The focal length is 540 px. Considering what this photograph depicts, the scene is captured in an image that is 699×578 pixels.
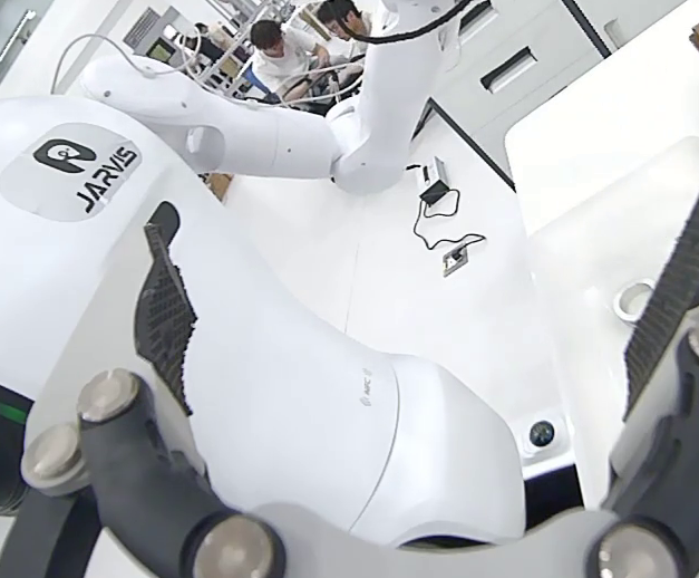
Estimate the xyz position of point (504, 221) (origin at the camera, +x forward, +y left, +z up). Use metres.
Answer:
(2.049, -0.581, 0.255)

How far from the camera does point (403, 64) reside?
1.511 ft

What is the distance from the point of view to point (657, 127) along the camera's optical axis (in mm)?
599

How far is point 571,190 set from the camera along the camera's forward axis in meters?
0.666

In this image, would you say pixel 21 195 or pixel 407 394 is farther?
pixel 407 394

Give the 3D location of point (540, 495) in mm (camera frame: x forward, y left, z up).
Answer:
(613, -208, -235)

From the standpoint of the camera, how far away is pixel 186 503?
0.071 metres

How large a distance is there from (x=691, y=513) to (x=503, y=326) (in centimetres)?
177.7

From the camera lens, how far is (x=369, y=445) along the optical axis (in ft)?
1.601

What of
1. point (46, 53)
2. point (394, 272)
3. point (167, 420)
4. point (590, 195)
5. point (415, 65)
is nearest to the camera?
point (167, 420)

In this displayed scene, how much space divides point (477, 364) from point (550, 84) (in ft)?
3.315

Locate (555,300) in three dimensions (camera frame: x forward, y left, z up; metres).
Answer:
(0.592, -0.226, -0.017)

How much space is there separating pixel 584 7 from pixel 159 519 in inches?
44.01

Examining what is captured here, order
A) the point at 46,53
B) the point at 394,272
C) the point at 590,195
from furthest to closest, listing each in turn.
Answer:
the point at 46,53
the point at 394,272
the point at 590,195

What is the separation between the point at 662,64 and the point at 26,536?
810mm

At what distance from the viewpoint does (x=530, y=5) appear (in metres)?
0.908

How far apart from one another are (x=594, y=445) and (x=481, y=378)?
1.284 meters

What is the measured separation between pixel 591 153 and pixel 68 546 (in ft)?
2.386

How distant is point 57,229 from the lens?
0.340m

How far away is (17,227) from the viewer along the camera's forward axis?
33.4 cm

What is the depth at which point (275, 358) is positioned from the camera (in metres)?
0.459

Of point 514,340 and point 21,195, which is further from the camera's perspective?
point 514,340

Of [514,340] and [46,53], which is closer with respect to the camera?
[514,340]
